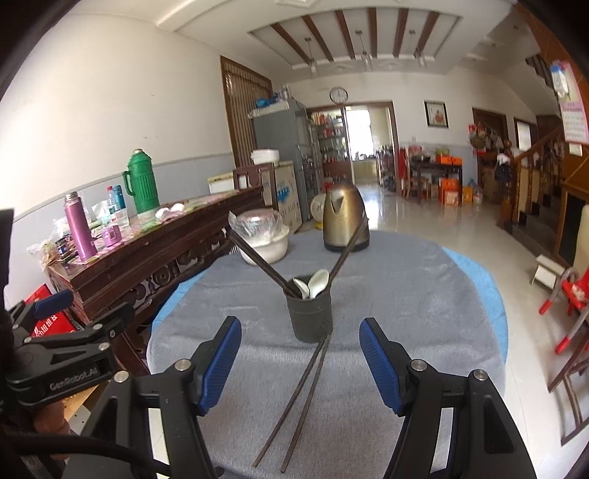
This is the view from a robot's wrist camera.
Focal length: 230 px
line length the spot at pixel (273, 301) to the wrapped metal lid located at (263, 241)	21 centimetres
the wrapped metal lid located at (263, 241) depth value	67 centimetres
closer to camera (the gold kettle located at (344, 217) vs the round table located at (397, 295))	the round table
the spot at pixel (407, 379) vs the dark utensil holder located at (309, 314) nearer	the spot at pixel (407, 379)
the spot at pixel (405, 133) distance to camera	372 centimetres
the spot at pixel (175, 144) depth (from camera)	165 centimetres
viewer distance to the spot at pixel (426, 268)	56 centimetres
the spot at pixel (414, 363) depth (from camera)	8 centimetres
